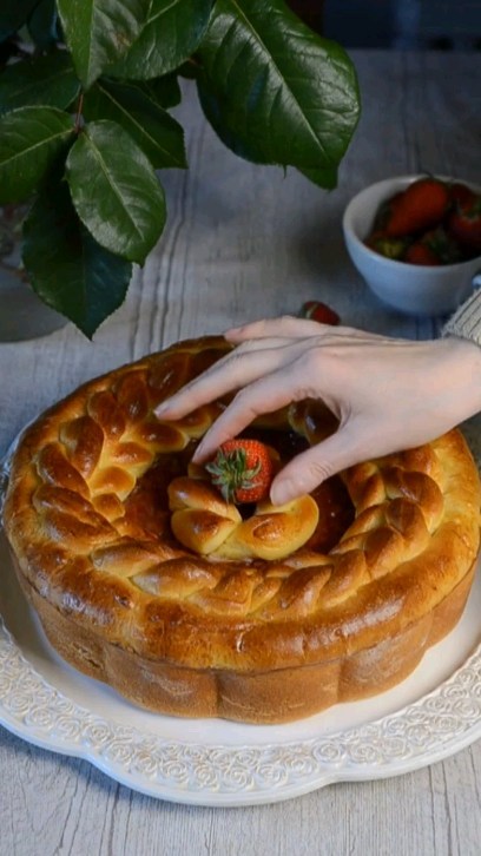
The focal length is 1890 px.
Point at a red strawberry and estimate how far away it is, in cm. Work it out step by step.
Location: (242, 471)
Opposite edges: (228, 440), (257, 501)
Size in the image = √((257 - 228)² + (501 - 440)²) = 68 px
True size ≈ 3.9 cm
Distance from the camera = focal length × true size / size in the image = 1890 × 3.9 / 68 = 108.4 cm
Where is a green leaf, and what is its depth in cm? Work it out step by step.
Location: (71, 263)
Opposite edges: (37, 199), (103, 320)
Size in the image = √((103 - 37)² + (320 - 199)²) = 138 px
True size ≈ 8.6 cm
Distance from the camera = focal length × true size / size in the image = 1890 × 8.6 / 138 = 117.8 cm
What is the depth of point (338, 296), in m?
1.409
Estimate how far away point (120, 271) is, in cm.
119.0
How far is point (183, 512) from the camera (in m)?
1.079
